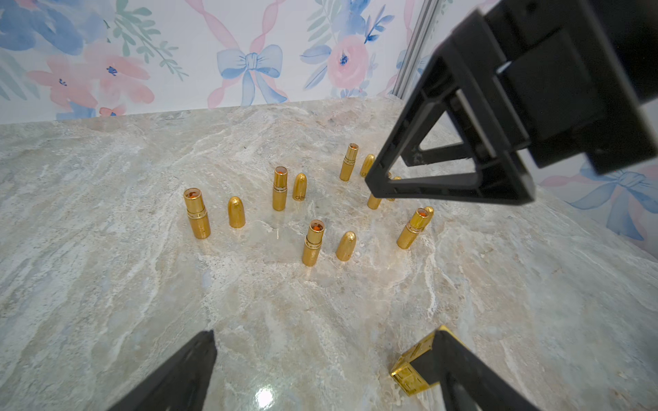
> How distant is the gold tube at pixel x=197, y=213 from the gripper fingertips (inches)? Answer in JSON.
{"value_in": 8.1}
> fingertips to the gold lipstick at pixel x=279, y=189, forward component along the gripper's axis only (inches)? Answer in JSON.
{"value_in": 8.6}
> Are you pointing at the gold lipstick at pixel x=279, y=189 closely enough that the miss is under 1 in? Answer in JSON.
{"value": false}
